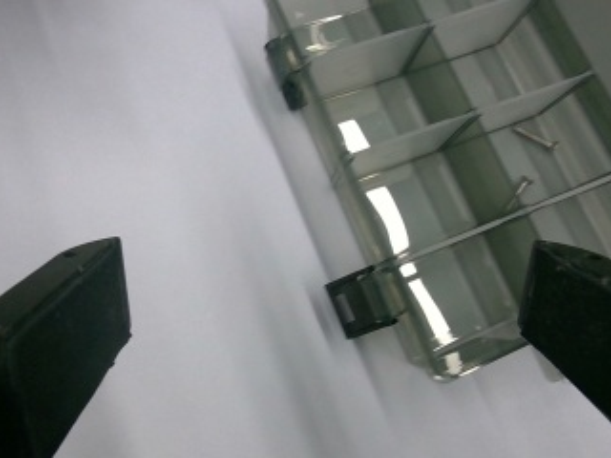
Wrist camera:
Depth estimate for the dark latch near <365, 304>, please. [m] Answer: Approximately 0.184 metres.
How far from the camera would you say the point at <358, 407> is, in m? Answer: The point at <358, 407> sits about 0.195 metres away.
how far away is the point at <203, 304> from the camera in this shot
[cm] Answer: It's 19.7 centimetres away.
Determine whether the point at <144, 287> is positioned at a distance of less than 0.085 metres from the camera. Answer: no
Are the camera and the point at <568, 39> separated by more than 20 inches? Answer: no
